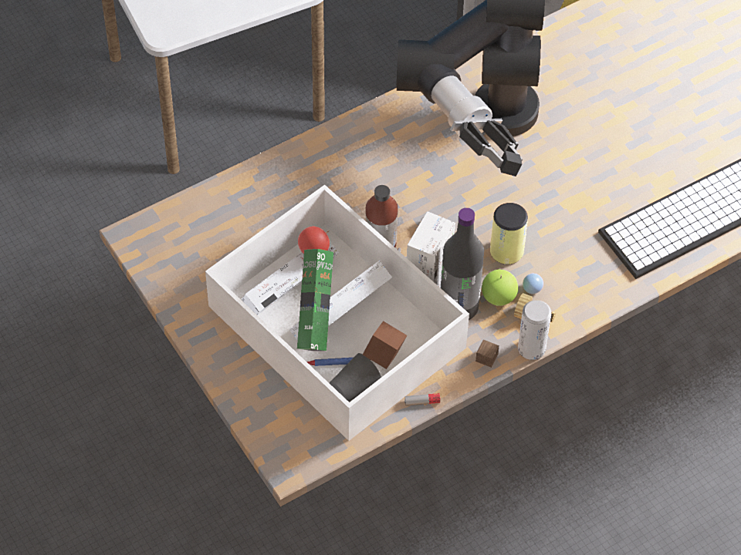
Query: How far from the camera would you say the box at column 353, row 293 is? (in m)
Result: 3.95 metres.
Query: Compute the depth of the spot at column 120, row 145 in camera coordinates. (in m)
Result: 5.06 metres.
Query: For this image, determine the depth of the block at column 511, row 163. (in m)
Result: 3.97 metres.
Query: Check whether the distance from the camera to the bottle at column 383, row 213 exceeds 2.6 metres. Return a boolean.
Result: True
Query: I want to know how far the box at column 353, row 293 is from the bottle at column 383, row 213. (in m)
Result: 0.17 metres.
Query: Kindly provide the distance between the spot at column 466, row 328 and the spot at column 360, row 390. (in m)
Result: 0.23 metres.
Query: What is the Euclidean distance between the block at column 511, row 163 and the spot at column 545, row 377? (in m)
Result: 0.87 metres.
